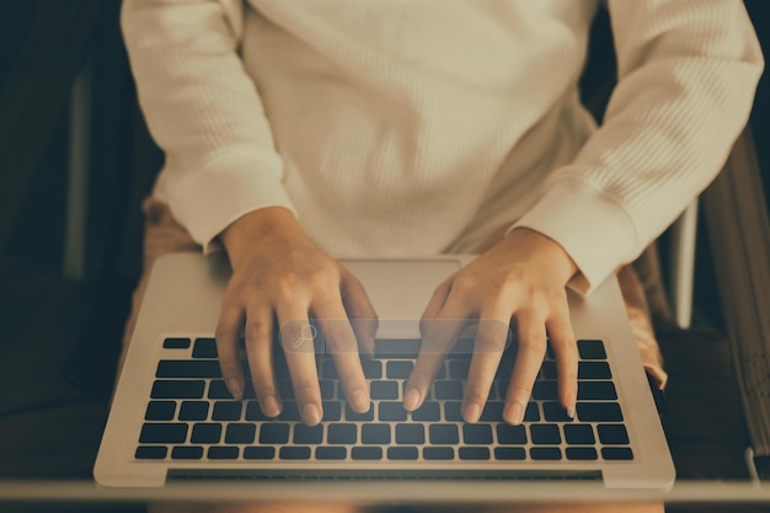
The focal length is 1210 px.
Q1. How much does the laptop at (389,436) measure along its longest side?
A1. 31.7cm

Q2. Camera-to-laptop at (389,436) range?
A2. 70.9cm

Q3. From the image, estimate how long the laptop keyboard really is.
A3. 28.0cm

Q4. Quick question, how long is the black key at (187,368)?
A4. 3.9cm

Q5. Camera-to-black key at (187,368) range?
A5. 74.9cm

